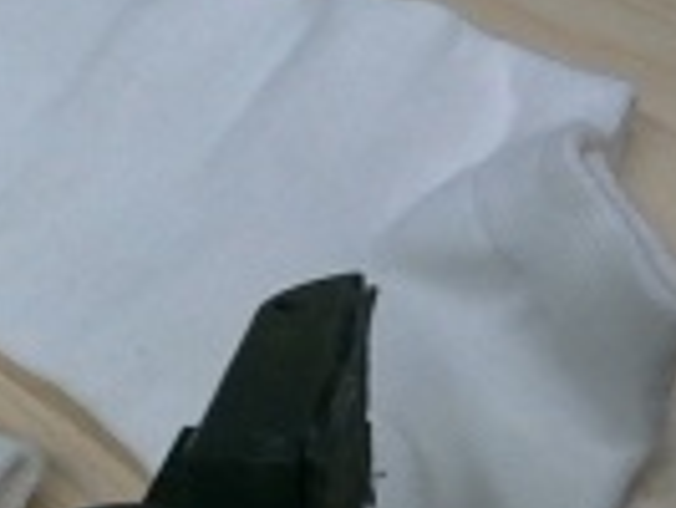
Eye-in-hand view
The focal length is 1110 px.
range to point (x=485, y=261): 16cm
more remote of point (x=221, y=276) and point (x=327, y=414): point (x=221, y=276)
sensor-to-point (x=581, y=154) distance: 15cm
real distance point (x=327, y=414) to point (x=119, y=419): 8cm
point (x=236, y=292) distance from viewpoint: 16cm
point (x=119, y=419) distance to camera: 15cm
